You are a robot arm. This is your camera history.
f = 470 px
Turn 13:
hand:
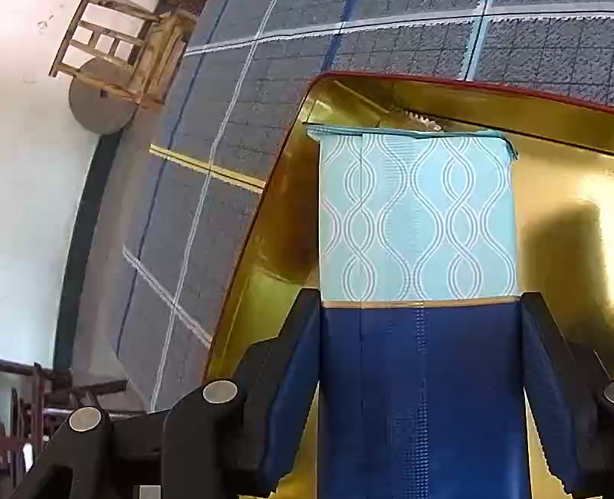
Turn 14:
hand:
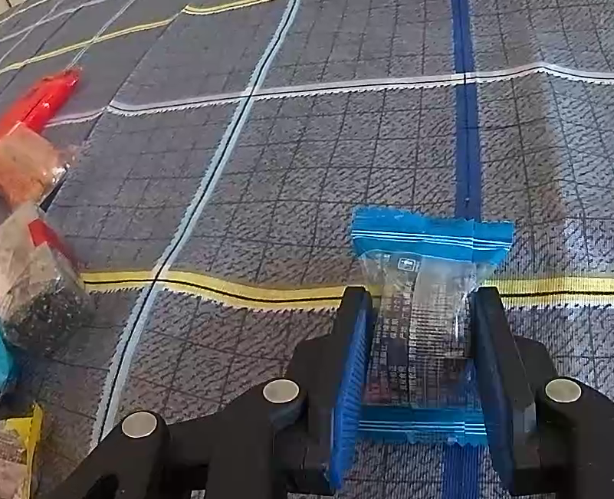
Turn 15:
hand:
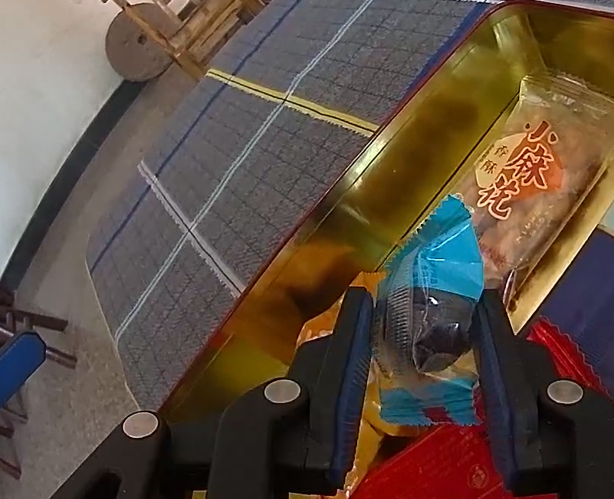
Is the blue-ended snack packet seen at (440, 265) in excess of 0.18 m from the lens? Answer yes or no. no
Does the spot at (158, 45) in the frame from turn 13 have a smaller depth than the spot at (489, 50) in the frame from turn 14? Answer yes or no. no
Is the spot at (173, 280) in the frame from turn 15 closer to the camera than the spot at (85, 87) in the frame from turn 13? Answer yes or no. yes
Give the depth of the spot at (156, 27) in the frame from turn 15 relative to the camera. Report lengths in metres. around 1.81 m
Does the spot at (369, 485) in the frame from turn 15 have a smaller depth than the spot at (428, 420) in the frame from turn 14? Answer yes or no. no
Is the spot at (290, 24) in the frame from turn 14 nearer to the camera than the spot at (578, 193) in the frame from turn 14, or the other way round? the spot at (578, 193) in the frame from turn 14
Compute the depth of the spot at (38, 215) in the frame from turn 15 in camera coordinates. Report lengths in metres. around 2.78 m
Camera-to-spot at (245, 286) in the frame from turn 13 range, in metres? around 0.21 m
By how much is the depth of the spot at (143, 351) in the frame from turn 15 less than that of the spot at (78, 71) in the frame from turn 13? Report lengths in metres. 1.46 m
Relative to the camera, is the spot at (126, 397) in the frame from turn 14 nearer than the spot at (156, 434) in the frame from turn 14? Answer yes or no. no
